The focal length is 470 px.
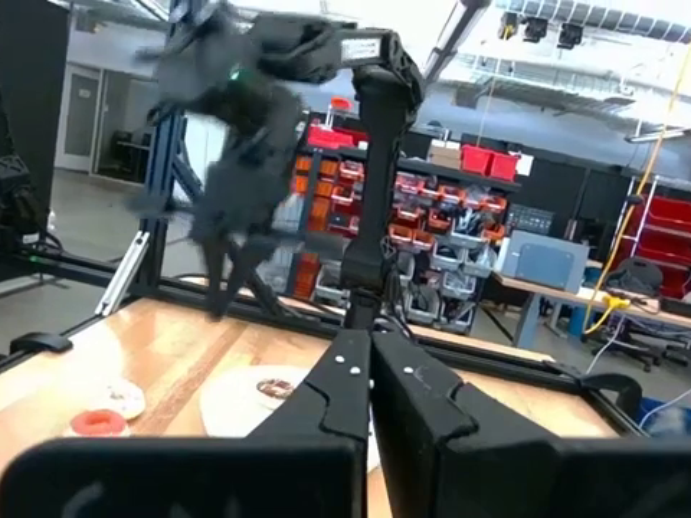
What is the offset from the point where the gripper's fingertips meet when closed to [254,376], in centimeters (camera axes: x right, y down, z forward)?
(-11.2, 11.7, 42.7)

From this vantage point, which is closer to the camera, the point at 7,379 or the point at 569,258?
the point at 7,379

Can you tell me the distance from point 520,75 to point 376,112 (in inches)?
177.14

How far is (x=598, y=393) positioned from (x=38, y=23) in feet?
9.700

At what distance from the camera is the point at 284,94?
15.34 inches

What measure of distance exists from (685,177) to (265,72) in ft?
18.342

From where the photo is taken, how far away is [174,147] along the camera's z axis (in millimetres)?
711

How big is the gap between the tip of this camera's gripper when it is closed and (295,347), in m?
0.597

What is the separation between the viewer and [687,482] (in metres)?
0.037

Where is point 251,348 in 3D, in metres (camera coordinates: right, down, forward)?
(-0.133, 0.126, 0.647)

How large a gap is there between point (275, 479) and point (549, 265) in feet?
7.879

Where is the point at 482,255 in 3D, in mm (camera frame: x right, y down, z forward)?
(683, -18, 2366)

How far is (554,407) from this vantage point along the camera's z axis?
2.234 feet

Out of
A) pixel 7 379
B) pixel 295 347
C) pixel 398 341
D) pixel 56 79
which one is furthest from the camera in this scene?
pixel 56 79

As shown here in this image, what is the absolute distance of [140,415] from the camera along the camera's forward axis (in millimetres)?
435

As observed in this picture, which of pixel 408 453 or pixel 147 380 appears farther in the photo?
pixel 147 380

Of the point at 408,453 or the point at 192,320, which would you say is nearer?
the point at 408,453

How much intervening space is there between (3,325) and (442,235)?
2.338 m

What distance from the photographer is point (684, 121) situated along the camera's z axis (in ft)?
14.990

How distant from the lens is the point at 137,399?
436 mm

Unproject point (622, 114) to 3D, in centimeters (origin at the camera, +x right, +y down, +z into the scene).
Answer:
(262.8, -137.7, 454.4)

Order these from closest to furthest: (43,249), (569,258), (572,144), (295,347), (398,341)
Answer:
(398,341) → (295,347) → (43,249) → (569,258) → (572,144)

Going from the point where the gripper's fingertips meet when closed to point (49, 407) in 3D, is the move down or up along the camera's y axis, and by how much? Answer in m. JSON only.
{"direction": "down", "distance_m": 0.119}

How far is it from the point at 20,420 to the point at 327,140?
248.4cm

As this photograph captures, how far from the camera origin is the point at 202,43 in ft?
1.068

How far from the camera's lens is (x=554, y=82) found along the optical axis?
4.475m

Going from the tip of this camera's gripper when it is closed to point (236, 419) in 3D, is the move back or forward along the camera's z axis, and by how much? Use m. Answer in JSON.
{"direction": "forward", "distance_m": 0.345}
